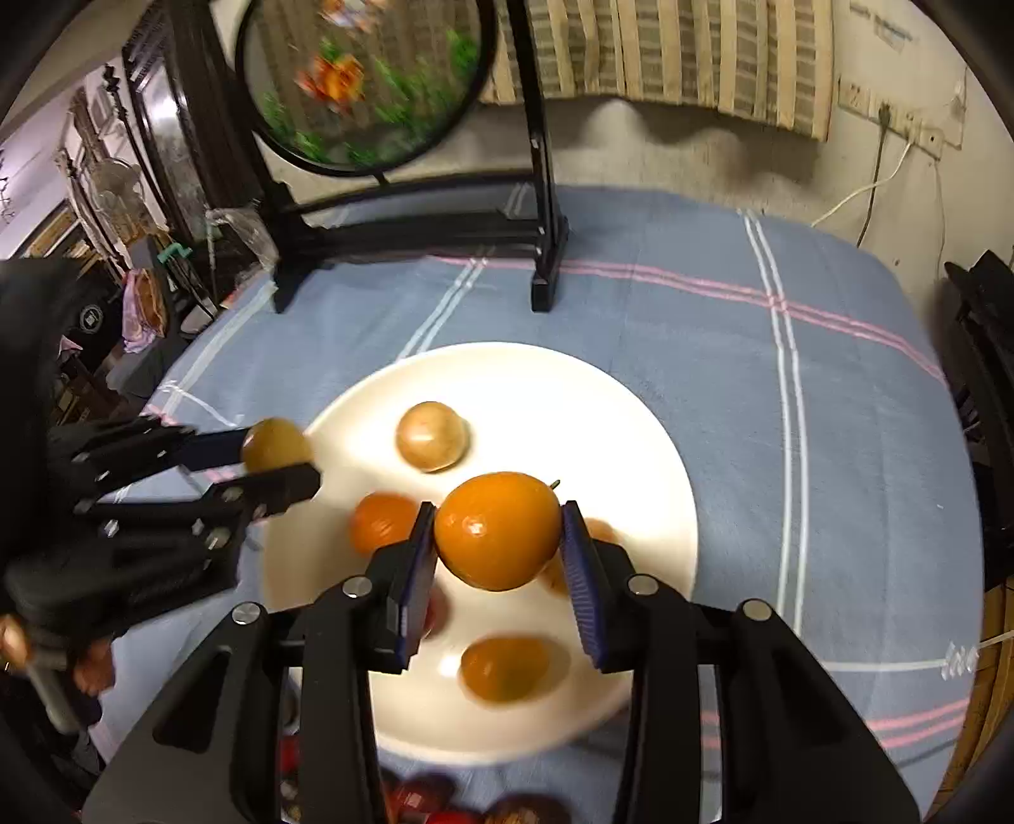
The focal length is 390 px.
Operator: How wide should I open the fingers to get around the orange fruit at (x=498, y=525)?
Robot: Best guess: 3.5 cm.
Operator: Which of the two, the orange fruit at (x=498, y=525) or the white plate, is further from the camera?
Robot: Looks like the white plate.
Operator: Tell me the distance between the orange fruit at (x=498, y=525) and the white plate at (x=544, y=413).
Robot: 15.8 cm
